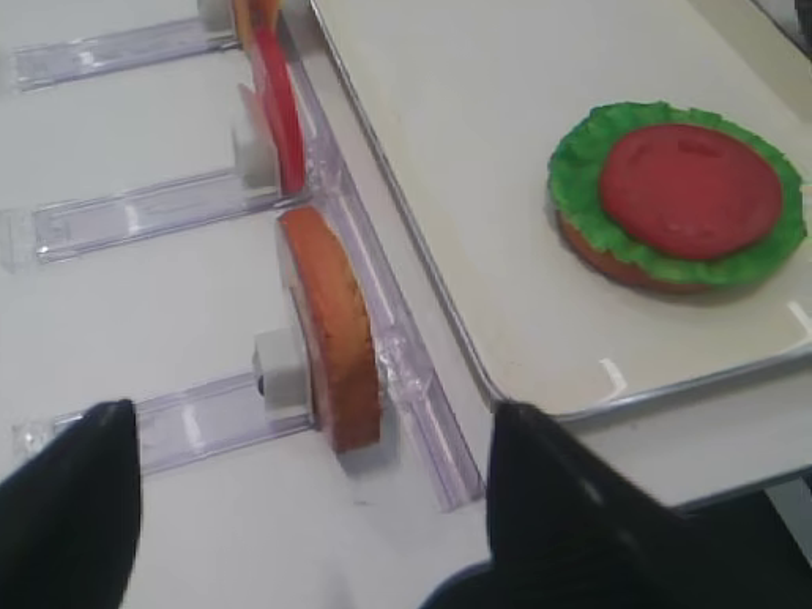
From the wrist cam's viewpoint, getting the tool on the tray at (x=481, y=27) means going up.
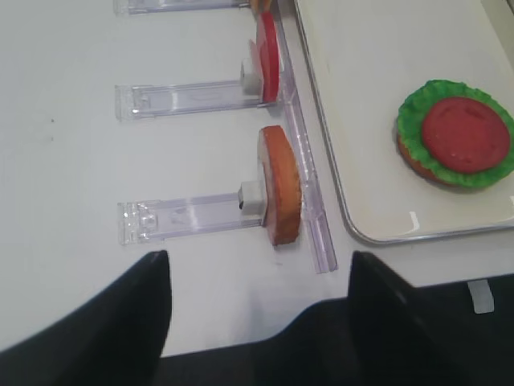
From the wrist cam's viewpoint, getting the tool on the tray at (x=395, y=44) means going up.
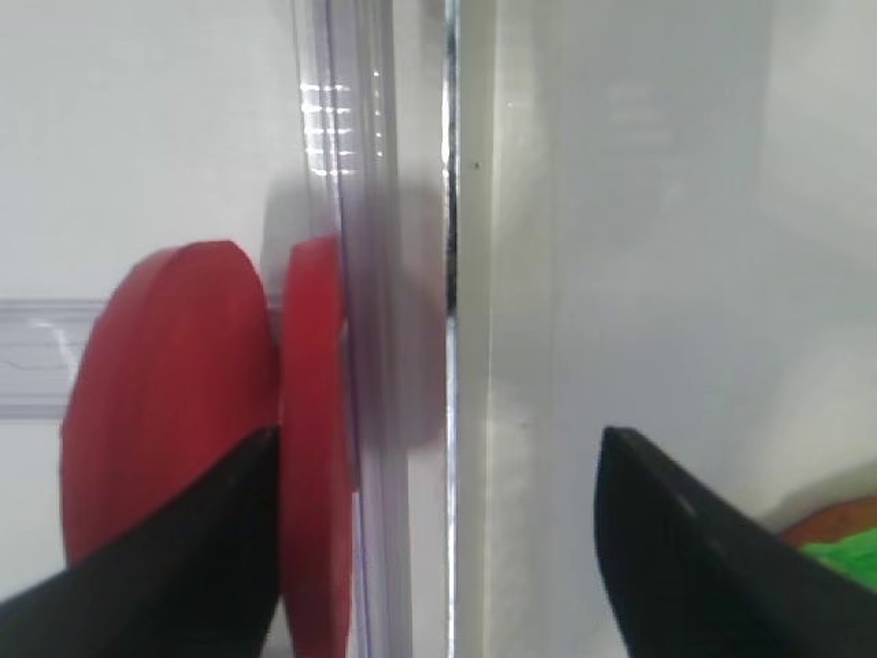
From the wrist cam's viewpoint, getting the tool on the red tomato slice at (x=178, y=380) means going up.
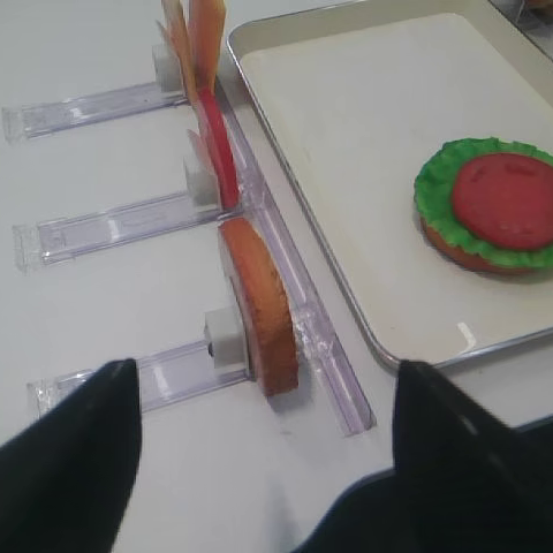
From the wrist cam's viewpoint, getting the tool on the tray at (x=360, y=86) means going up.
